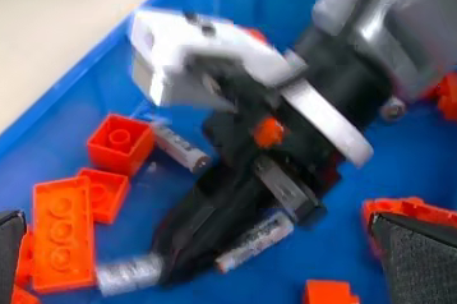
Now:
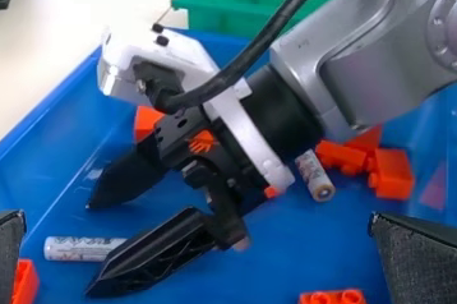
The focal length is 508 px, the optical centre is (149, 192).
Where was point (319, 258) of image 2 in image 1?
[384, 170]
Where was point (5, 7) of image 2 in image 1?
out of view
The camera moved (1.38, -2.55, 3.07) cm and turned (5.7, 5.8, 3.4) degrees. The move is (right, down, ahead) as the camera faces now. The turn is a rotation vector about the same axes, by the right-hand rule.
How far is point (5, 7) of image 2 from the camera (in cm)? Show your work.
Same point in image 1: out of view, so can't triangulate
Estimated depth: about 57.0 cm
